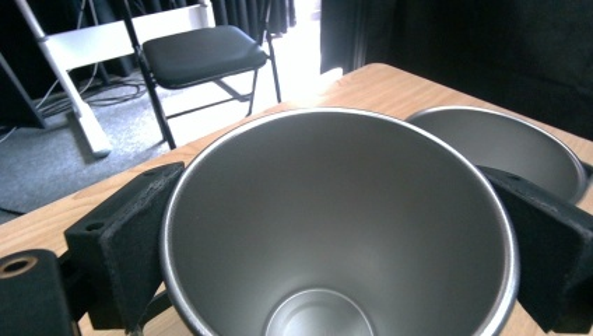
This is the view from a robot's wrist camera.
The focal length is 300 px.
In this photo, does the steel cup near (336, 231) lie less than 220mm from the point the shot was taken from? yes
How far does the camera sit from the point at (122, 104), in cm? 163.5
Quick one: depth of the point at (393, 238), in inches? 4.1
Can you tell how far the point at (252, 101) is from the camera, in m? 1.446
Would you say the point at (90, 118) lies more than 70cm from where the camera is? yes
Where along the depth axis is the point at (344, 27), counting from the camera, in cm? 137.4
